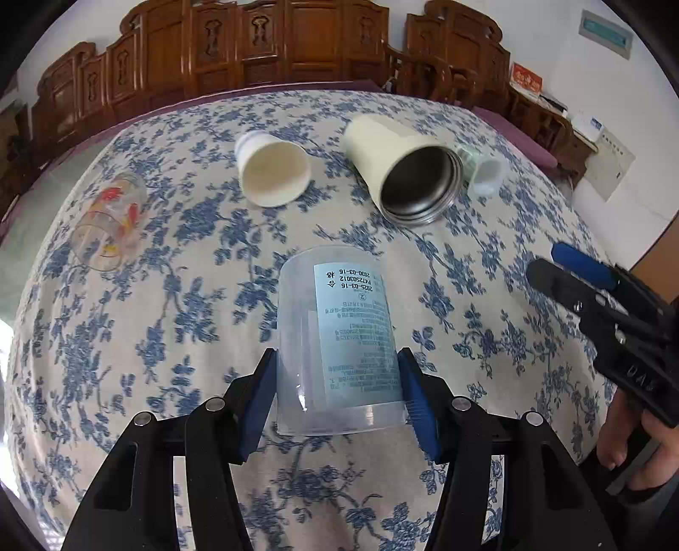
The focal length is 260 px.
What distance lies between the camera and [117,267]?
7.71 inches

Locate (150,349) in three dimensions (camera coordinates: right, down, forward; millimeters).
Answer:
(-147, 48, 161)

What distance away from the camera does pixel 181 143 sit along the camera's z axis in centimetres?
33.2

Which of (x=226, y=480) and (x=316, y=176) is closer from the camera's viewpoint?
(x=226, y=480)

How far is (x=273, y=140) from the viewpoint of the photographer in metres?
0.207

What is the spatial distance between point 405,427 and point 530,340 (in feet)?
0.493

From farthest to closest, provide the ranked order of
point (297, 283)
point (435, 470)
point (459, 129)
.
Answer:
point (459, 129)
point (435, 470)
point (297, 283)

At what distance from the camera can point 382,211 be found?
0.228 metres

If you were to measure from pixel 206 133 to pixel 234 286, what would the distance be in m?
0.338

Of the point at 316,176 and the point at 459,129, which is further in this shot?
the point at 459,129

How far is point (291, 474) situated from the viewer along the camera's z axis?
13.0 centimetres

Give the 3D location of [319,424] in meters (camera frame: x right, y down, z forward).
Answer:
(-0.007, 0.050, 0.086)

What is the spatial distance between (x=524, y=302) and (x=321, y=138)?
348mm

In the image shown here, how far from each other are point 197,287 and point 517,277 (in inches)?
12.30

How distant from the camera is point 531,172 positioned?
16.22 inches

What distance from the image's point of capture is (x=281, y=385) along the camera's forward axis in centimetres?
10.0

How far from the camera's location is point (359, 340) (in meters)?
0.097

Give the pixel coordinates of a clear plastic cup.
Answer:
(338, 335)
